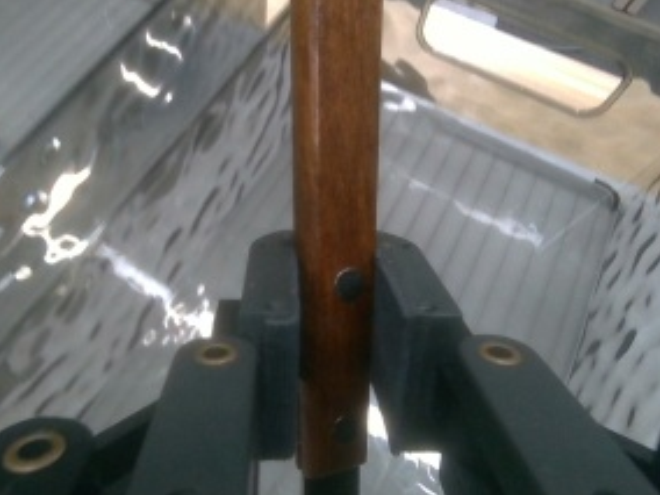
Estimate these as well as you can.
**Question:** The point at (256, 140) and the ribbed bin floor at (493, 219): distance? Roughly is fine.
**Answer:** I get 4 inches.

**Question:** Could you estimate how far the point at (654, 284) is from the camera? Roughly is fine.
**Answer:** Close to 7 inches.

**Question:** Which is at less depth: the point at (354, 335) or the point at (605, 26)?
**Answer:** The point at (354, 335), I think.

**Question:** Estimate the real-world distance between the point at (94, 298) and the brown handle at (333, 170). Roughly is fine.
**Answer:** Looks like 6 inches.

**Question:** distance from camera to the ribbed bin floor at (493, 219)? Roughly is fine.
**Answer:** Approximately 9 inches.

